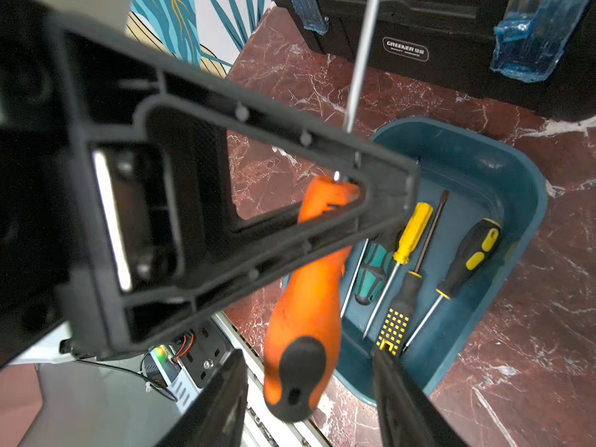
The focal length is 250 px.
- In this picture, how far from the camera is the spot at pixel column 255, row 280?
- 2.8 inches
- please estimate depth for the spot at pixel column 166, row 41
- 19.1 inches
- From the camera's point of view, which is nearer: the spot at pixel column 106, row 129 or the spot at pixel column 499, row 189?
- The spot at pixel column 106, row 129
- Can you tell how far the spot at pixel column 564, row 100 is from the camera?
- 8.8 inches
- Camera-to-spot at pixel column 555, row 140 range?
- 9.8 inches
- In three-dimensional space, how far apart are the spot at pixel column 357, row 158 and the spot at pixel column 499, row 189?
- 10.1 inches
